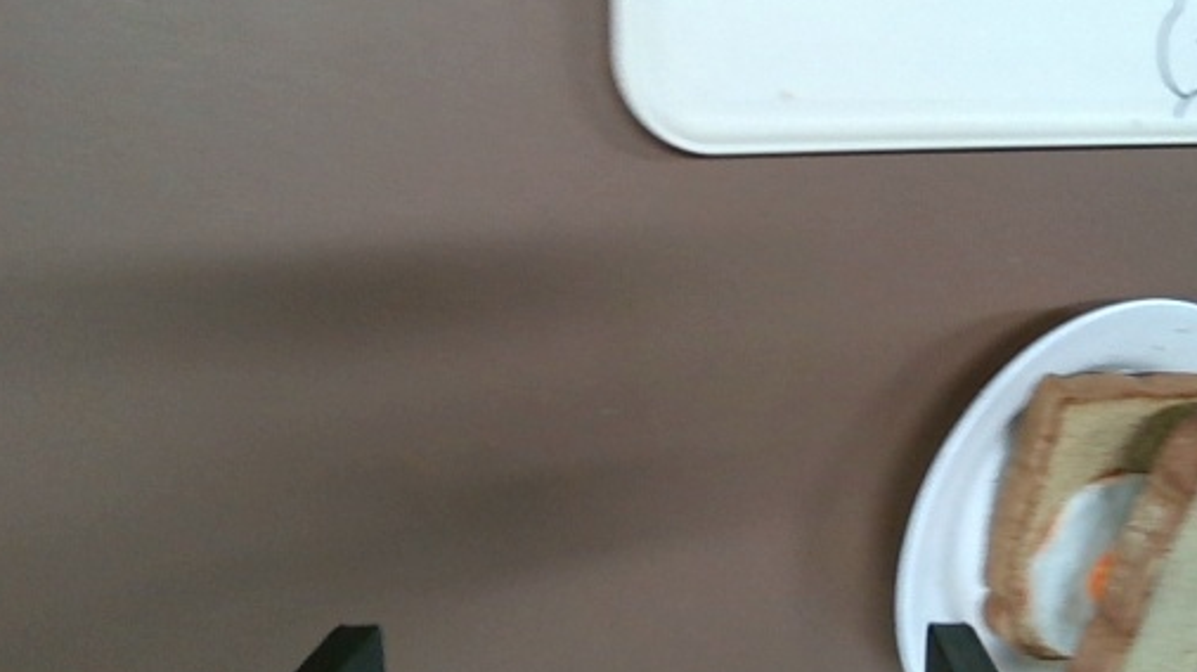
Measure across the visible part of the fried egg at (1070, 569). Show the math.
Physical size ≈ 7.8 cm
Edges: (1041, 635), (1113, 475)
Size in the image = √((1113 - 1041)² + (635 - 475)²) = 175 px
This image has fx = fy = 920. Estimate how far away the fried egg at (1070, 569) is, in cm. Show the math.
Distance = focal length · physical size / size in the image = 920 · 7.8 / 175 = 41.0 cm
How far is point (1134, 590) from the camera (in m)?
0.359
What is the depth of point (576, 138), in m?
0.312
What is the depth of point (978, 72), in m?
0.366
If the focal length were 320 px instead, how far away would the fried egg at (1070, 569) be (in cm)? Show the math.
Distance = focal length · physical size / size in the image = 320 · 7.8 / 175 = 14.3 cm
